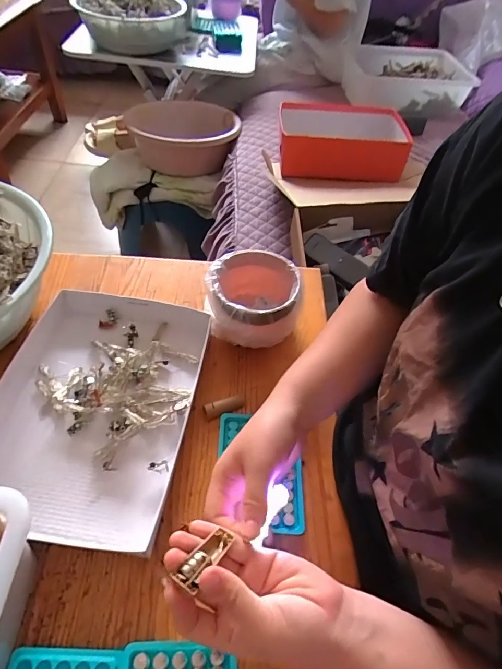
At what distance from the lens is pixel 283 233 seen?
2.855ft

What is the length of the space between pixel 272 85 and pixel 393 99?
1.406ft

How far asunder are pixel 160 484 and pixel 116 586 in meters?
0.097

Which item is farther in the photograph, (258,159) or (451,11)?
(451,11)

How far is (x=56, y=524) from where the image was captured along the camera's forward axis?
40.7cm

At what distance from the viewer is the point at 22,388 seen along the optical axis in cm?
48.8

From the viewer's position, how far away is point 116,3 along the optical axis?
1206mm

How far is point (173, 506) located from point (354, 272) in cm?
51.1

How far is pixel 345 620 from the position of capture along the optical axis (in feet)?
0.919

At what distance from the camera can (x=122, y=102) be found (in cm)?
224.5

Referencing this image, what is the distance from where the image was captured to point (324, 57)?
4.628ft

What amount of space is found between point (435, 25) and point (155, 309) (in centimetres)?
203.3

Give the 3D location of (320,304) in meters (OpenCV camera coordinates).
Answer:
(0.110, -0.047, 0.636)

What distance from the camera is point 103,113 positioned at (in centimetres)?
219.7

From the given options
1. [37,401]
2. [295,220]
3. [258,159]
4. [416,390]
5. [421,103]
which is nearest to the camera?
[416,390]

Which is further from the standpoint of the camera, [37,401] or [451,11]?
[451,11]

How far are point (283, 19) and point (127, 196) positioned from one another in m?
0.896

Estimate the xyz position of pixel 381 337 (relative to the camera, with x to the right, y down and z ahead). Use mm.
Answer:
(141, 4, 436)

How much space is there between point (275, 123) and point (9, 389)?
1074 mm

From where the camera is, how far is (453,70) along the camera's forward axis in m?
1.386

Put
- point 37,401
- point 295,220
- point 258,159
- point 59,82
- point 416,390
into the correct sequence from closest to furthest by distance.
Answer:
point 416,390, point 37,401, point 295,220, point 258,159, point 59,82

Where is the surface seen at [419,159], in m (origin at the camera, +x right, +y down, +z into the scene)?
(0.489, -0.508, 1.173)

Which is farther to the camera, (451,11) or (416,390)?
(451,11)
